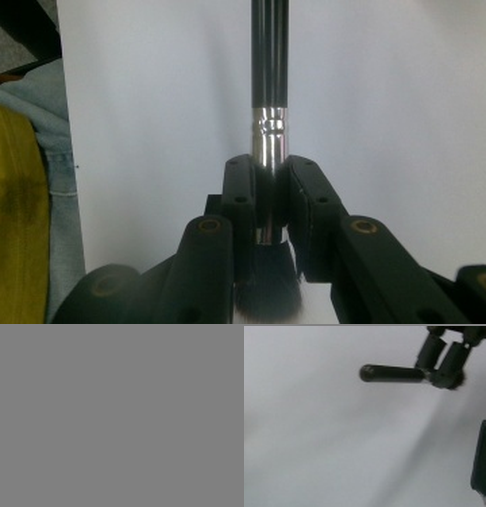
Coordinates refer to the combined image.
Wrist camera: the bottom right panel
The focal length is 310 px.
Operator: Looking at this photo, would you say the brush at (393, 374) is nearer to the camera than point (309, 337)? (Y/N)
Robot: Y
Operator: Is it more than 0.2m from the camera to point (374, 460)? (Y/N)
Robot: Y
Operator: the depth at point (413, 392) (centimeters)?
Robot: Point (413, 392) sits about 41.3cm away.
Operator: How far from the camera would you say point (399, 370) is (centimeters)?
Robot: Somewhere near 23.6cm.
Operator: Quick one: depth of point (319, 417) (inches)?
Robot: It's about 13.3in away.
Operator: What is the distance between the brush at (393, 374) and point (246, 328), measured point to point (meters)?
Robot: Best guess: 0.377m.
